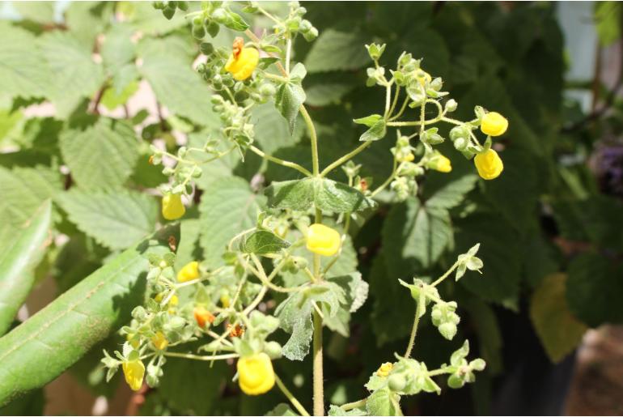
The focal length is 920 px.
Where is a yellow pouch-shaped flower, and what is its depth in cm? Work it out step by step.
Pixel: (256, 374)
Edge pixels: (255, 394), (256, 353)
Apparent span = √((256 − 255)² + (394 − 353)²) = 41 px
Actual span ≈ 1.2 cm
Distance = focal length × actual span ÷ apparent span = 920 × 1.2 ÷ 41 = 26.9 cm
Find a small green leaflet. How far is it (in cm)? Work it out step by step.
Pixel: (317, 196)
Edge pixels: (265, 192), (375, 203)
Apparent span = √((375 − 265)² + (203 − 192)²) = 111 px
Actual span ≈ 3.9 cm
Distance = focal length × actual span ÷ apparent span = 920 × 3.9 ÷ 111 = 32.3 cm
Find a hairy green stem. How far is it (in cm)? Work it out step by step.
Pixel: (415, 325)
Edge pixels: (407, 357), (422, 293)
Apparent span = √((422 − 407)² + (357 − 293)²) = 66 px
Actual span ≈ 2.1 cm
Distance = focal length × actual span ÷ apparent span = 920 × 2.1 ÷ 66 = 29.3 cm
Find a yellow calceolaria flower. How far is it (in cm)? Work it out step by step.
Pixel: (242, 61)
Edge pixels: (238, 80), (241, 38)
Apparent span = √((241 − 238)² + (80 − 38)²) = 42 px
Actual span ≈ 1.3 cm
Distance = focal length × actual span ÷ apparent span = 920 × 1.3 ÷ 42 = 28.5 cm
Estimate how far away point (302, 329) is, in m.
0.32
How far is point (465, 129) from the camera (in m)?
0.30
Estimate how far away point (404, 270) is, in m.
0.43
